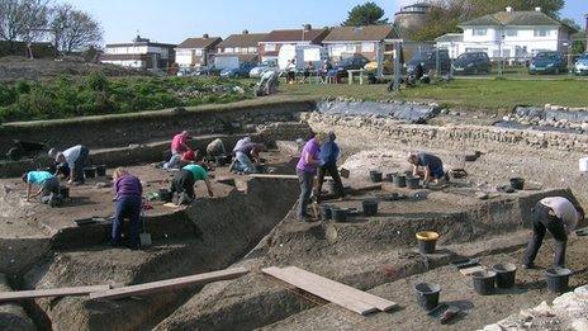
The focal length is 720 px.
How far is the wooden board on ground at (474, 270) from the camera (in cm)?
1087.9
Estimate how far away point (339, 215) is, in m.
13.438
